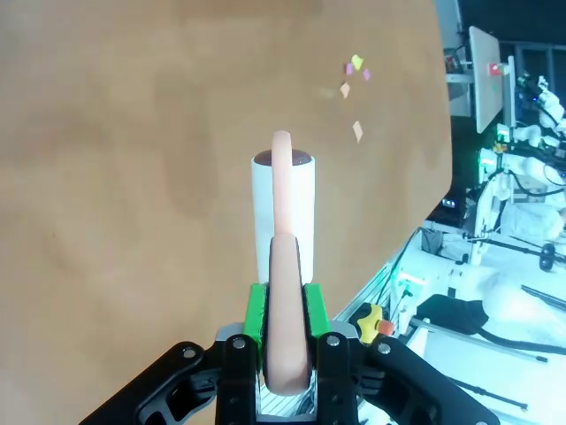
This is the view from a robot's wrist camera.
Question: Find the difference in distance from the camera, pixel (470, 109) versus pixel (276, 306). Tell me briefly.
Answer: By about 195.0 cm.

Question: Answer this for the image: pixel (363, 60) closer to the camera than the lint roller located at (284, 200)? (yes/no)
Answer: no

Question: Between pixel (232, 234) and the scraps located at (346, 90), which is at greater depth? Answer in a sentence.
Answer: It would be the scraps located at (346, 90).

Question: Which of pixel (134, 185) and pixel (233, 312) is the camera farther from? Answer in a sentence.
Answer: It's pixel (233, 312).

